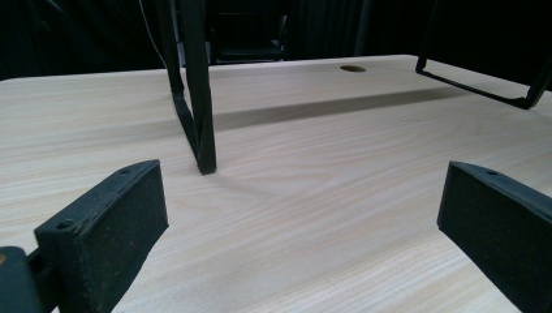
[request] Estimate how far from the lens the spot at (436,145) is.
[reply] Around 287 millimetres.
[request] Estimate how far from the lens the spot at (530,112) is.
[reply] Around 384 millimetres.
[request] Estimate how far from the lens the spot at (205,88) is.
[reply] Around 185 millimetres.
[request] Estimate how far from the lens the spot at (185,131) is.
[reply] Around 283 millimetres.
[request] Estimate how far from the lens the spot at (290,296) is.
[reply] Around 140 millimetres.
